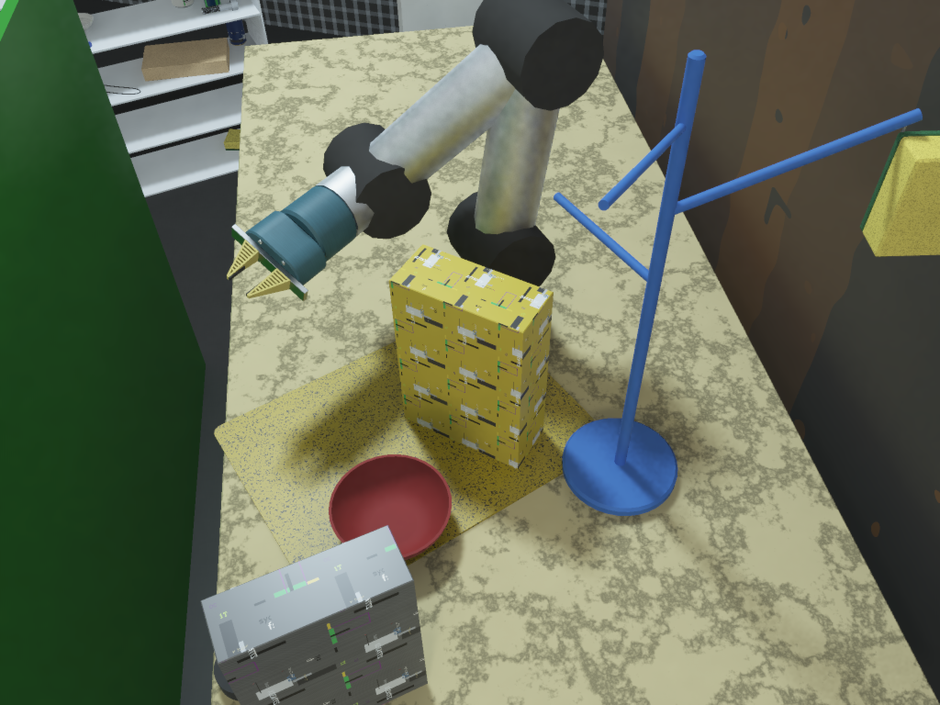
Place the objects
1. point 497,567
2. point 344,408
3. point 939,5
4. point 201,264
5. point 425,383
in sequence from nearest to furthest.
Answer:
point 939,5 < point 497,567 < point 425,383 < point 344,408 < point 201,264

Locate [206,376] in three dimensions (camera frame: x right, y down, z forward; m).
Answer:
(-0.704, 0.065, 2.284)

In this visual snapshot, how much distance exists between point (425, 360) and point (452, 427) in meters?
0.104

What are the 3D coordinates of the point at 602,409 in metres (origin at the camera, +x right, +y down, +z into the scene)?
(0.162, 0.070, 1.044)

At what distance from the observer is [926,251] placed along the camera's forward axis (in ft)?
2.303

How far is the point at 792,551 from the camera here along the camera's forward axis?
909 mm

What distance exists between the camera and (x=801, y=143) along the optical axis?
1034mm

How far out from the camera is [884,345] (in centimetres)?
91.4

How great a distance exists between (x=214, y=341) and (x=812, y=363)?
1726mm

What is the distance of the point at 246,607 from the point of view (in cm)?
65.6

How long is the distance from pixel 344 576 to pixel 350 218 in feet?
1.378

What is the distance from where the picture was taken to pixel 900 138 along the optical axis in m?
0.661

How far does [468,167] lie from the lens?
1.390 meters

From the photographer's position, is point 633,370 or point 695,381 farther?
point 695,381

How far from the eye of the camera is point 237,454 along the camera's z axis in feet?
3.293

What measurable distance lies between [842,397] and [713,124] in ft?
1.595

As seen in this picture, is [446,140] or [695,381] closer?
[446,140]
